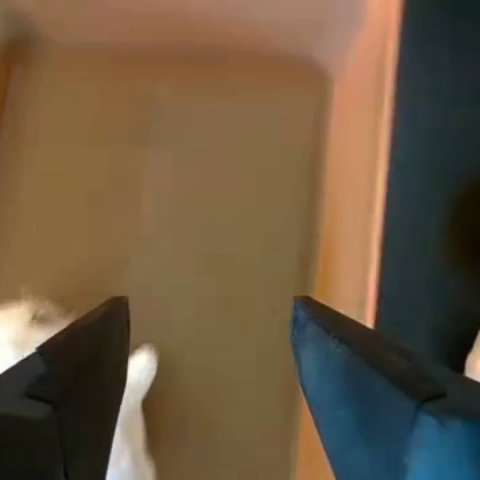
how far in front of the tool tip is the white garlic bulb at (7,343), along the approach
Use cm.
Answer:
5.1 cm
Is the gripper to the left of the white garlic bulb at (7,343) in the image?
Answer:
no
